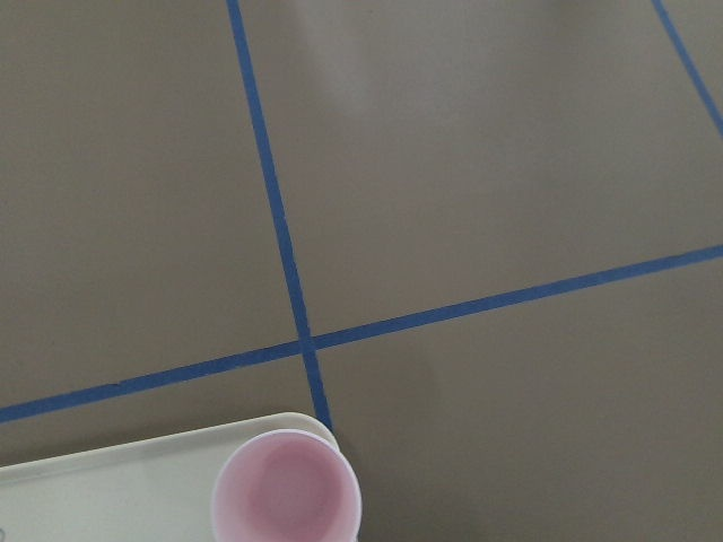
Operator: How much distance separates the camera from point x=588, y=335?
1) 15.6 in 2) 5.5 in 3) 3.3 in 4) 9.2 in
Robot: 1
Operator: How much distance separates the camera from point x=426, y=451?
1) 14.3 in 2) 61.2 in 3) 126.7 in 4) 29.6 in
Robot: 1
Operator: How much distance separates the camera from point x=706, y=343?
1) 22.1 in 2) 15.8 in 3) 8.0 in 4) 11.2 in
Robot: 2
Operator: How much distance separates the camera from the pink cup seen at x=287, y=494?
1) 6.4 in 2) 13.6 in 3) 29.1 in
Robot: 2
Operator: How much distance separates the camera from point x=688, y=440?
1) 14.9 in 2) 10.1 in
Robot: 1
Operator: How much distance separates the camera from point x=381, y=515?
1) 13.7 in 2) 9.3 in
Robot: 1
